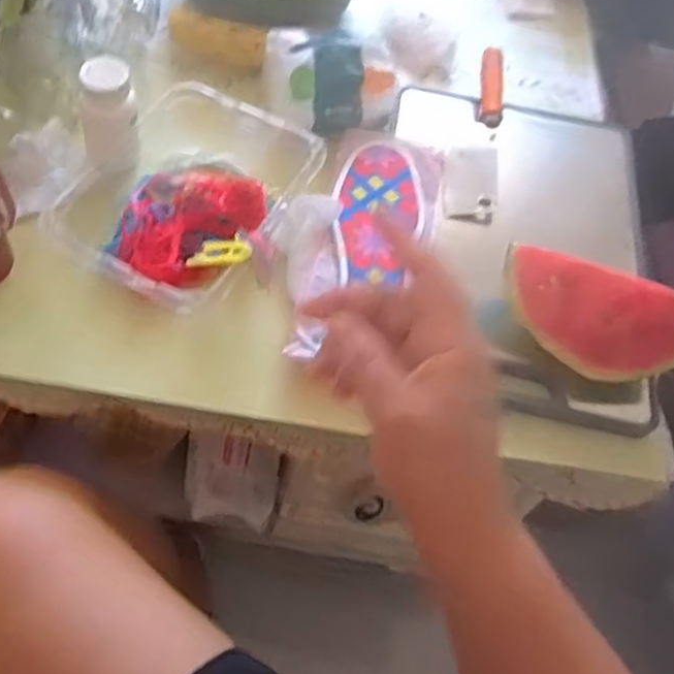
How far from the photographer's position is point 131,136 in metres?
0.662

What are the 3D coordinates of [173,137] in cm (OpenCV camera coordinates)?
(-16.1, -19.5, 68.6)

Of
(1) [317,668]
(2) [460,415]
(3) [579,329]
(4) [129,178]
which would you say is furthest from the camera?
(1) [317,668]

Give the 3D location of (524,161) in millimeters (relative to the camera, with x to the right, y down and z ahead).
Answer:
(183, -177, 749)

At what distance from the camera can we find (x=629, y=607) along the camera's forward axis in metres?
1.081

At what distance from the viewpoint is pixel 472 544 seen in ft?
1.122

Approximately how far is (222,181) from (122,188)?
0.361 ft

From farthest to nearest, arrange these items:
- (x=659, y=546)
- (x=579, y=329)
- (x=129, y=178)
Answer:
(x=659, y=546) → (x=129, y=178) → (x=579, y=329)

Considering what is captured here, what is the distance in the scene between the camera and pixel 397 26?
800mm

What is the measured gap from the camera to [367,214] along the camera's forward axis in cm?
67.6

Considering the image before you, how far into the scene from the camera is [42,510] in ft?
1.637

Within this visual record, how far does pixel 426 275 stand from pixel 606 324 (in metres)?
0.296

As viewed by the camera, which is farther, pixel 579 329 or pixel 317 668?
pixel 317 668

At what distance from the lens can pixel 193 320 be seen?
59.1cm

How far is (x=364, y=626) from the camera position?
0.757 meters

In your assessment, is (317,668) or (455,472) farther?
(317,668)

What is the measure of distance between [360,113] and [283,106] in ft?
0.263

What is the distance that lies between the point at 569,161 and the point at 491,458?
1.625 feet

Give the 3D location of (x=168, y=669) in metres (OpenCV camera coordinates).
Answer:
(-0.121, 0.234, 0.511)

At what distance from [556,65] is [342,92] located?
0.304 m

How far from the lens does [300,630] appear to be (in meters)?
0.770

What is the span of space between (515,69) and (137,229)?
504 millimetres
